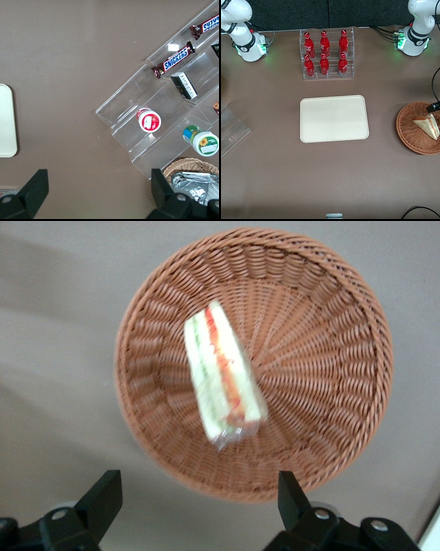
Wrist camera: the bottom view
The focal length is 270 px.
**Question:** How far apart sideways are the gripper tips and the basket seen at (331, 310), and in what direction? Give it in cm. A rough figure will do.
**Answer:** 13 centimeters right

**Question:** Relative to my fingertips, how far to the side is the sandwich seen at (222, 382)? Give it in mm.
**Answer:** 13 millimeters right

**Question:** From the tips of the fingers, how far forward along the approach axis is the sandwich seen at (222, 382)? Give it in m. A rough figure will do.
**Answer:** 0.08 meters

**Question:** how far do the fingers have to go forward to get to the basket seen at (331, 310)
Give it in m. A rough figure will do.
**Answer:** 0.15 meters

